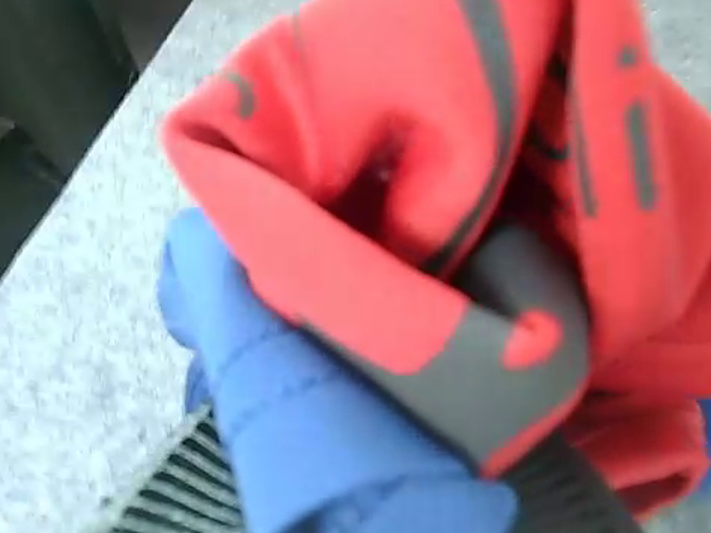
The surface at (15, 395) nearer to the lens than the surface at (190, 532)?
no
What distance separates the surface at (80, 206) from the surface at (15, 395)?
They're about 3.4 inches apart.
Tell me the distance from the viewpoint to the surface at (80, 206).
The camera is 12.3 inches from the surface at (80, 206).
For this image, determine the depth of the surface at (130, 213).
It's 12.2 inches away.
Checking: how far is the surface at (99, 383) from my camera right now?
It's about 11.8 inches away.
Camera distance of the surface at (119, 225)?
Approximately 12.2 inches.
